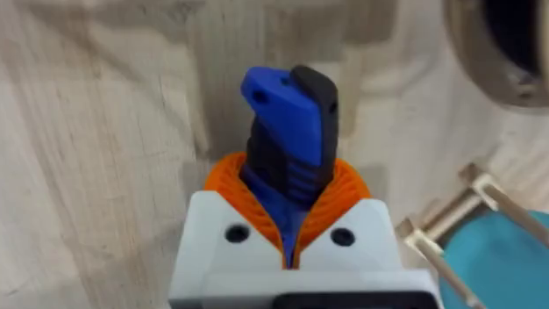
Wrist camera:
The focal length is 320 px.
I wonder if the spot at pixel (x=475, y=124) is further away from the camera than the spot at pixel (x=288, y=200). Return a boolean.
true

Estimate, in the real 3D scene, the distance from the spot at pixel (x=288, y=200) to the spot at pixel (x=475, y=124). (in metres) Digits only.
0.168

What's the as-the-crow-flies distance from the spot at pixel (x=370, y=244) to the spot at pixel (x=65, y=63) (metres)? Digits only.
0.177

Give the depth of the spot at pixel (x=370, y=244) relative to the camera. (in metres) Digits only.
0.131

